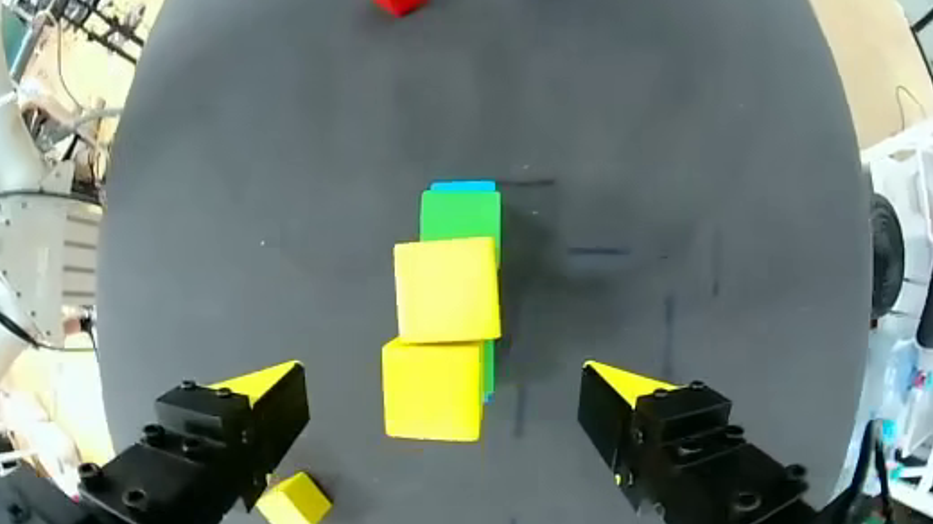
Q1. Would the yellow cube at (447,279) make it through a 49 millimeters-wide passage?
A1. Yes

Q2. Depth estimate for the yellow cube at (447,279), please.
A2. Close to 111 millimeters.

